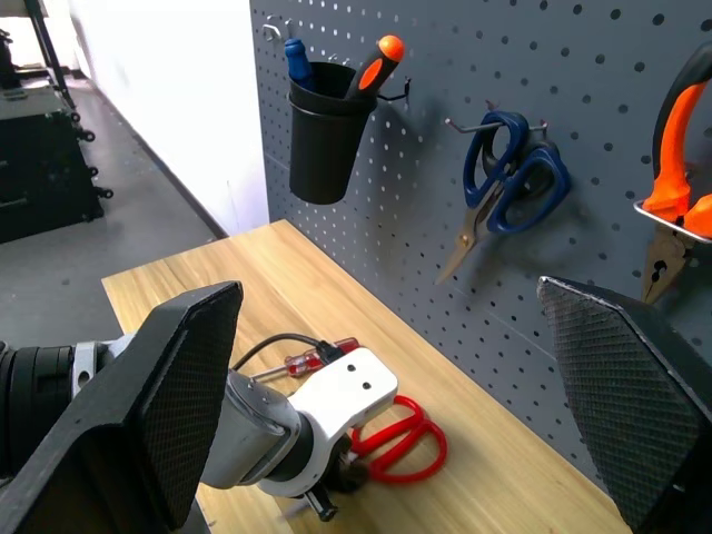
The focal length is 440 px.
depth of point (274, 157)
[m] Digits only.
0.721
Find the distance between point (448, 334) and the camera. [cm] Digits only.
49.2
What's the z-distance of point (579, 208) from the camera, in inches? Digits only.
12.2
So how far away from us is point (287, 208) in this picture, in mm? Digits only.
744
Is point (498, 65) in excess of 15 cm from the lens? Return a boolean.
true
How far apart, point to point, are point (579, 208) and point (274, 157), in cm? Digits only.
52.0
